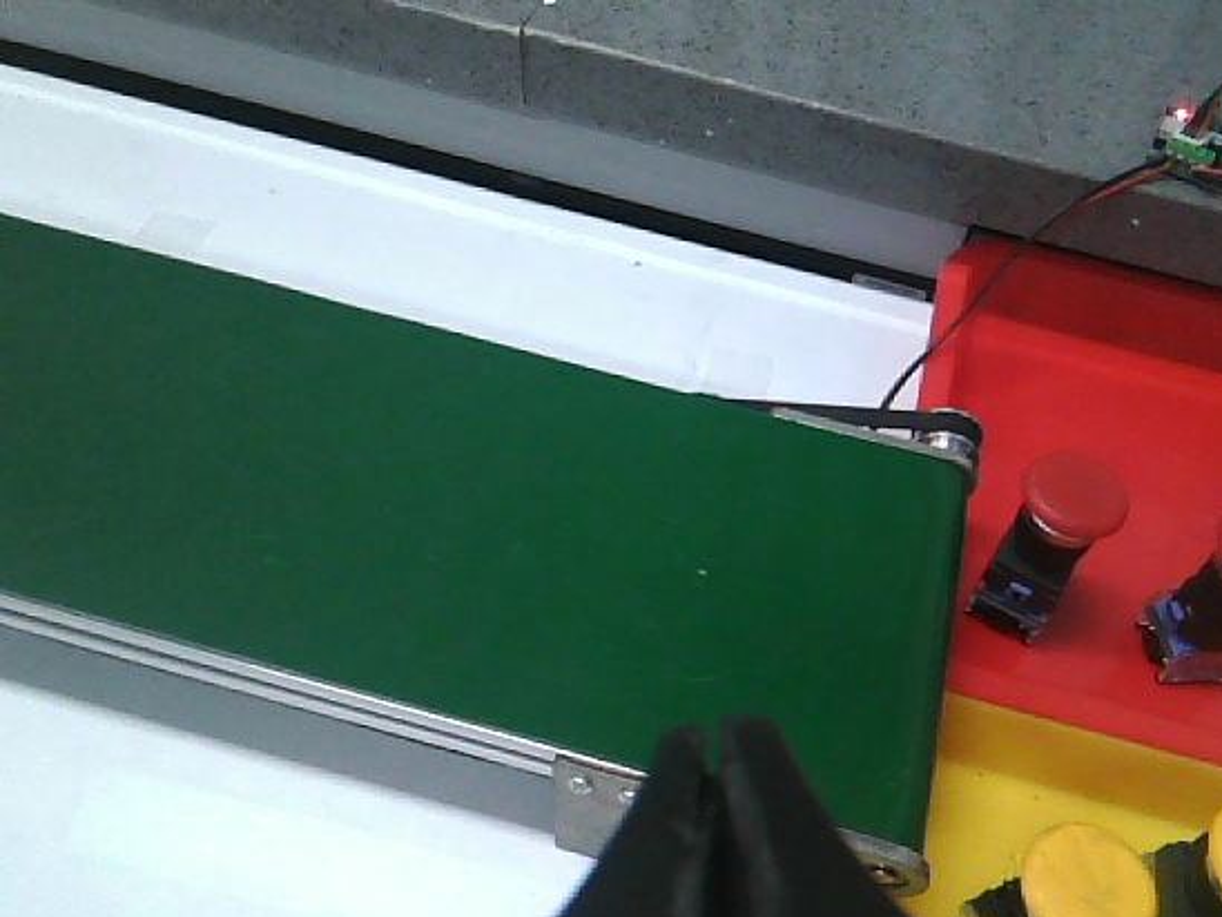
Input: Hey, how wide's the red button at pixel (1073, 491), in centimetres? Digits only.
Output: 3.6
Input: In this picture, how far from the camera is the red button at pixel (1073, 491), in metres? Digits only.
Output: 0.389
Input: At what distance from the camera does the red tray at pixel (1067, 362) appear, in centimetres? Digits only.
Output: 53.8
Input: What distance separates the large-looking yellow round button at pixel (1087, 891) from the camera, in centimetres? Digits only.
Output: 30.4
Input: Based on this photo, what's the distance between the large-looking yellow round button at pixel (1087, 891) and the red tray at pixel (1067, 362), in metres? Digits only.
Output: 0.301
